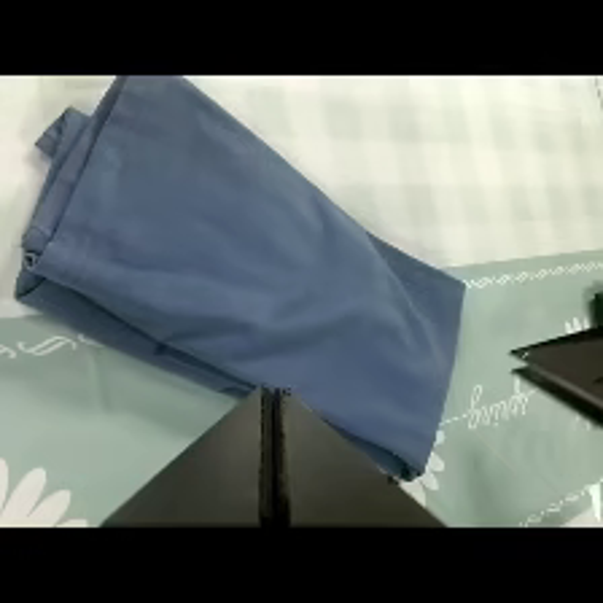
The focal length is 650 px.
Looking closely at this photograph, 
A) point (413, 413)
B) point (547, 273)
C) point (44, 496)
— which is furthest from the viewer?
point (547, 273)

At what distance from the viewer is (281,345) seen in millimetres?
421

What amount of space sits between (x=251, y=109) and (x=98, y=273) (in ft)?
0.670

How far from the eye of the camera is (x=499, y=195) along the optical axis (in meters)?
0.663

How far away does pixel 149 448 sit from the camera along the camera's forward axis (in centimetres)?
39.2

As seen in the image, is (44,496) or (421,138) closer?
(44,496)

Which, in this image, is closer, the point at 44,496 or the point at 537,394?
the point at 44,496

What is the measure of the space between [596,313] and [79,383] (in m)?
0.594

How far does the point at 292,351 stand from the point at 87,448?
0.141 metres

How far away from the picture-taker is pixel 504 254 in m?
0.649

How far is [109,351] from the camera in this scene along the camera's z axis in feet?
1.277

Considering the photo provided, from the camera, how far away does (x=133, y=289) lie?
363 millimetres

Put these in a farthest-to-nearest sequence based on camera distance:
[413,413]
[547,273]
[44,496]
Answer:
[547,273] → [413,413] → [44,496]

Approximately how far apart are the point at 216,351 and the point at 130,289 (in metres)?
0.070

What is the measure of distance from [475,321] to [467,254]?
0.065 metres

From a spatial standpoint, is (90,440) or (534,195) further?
(534,195)

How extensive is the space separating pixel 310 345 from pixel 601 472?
42.2 centimetres

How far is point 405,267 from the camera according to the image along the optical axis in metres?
0.539

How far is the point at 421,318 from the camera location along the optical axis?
0.521 meters

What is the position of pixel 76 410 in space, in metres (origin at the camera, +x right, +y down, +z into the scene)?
(-0.117, 0.057, 0.371)

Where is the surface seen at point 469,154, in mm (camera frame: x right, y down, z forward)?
(187, -156, 643)

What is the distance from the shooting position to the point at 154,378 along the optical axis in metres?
0.403

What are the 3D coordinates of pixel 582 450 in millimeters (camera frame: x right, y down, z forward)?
(310, 143, 664)
